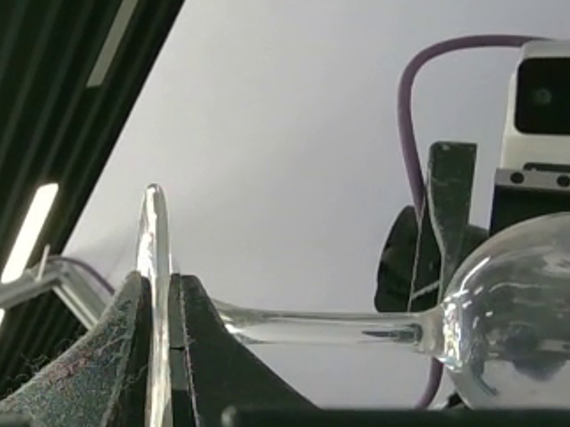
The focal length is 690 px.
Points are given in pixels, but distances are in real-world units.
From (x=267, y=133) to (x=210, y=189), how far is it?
115 millimetres

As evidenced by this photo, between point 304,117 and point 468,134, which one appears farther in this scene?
point 304,117

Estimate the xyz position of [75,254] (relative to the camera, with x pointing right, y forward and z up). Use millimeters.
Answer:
(-320, 1026, -64)

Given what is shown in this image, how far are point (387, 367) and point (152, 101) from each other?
1.409 ft

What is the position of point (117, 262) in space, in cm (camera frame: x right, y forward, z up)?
(-24.3, 98.2, -7.0)

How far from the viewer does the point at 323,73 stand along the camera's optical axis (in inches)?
29.11

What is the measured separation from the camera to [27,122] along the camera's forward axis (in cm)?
248.1

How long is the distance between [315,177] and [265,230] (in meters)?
0.098

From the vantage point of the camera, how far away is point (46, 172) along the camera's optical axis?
2789 millimetres

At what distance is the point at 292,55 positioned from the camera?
753 millimetres

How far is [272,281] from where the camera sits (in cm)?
84.5

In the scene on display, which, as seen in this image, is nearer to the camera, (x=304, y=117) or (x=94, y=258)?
(x=304, y=117)

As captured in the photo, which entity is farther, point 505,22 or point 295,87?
point 295,87

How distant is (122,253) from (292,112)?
0.355m

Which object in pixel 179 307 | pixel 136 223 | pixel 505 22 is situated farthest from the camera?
pixel 136 223

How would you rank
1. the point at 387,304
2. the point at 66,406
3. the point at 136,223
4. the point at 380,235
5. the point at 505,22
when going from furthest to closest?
the point at 136,223 > the point at 380,235 > the point at 505,22 > the point at 387,304 > the point at 66,406

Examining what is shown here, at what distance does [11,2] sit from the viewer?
6.715ft

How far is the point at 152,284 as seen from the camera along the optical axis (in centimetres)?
13.1

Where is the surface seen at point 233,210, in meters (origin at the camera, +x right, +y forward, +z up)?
(-0.064, 0.848, 0.004)

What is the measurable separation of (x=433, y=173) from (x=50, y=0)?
6.994 ft

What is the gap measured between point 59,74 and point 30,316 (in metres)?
1.730

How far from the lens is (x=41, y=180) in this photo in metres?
2.793

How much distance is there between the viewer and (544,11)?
616 mm
